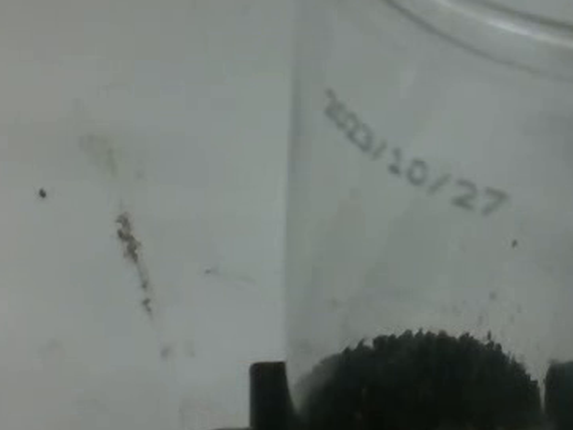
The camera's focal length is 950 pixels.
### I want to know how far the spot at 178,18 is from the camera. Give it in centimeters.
roughly 37.1 cm

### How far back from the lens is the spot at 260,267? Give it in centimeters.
roughly 28.7 cm

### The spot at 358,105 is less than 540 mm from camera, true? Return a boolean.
true

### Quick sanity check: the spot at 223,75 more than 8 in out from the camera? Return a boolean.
true

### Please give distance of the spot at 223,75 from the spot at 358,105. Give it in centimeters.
roughly 5.0 cm

